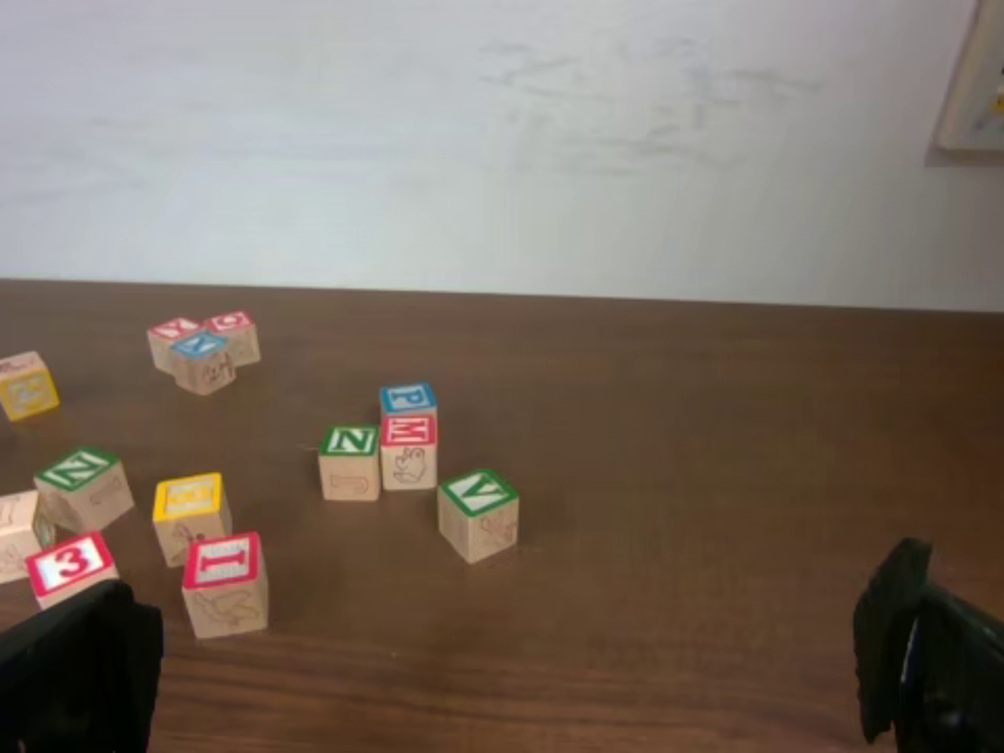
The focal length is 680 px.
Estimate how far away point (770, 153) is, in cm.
55.1
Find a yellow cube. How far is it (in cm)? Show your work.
Location: (21, 377)
Opposite edges: (13, 356), (33, 413)
Size in the image = √((33 - 13)² + (413 - 356)²) = 60 px
True size ≈ 4.0 cm
Distance = focal length · true size / size in the image = 680 · 4.0 / 60 = 45.3 cm
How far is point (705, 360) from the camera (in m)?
0.517
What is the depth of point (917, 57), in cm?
51.1
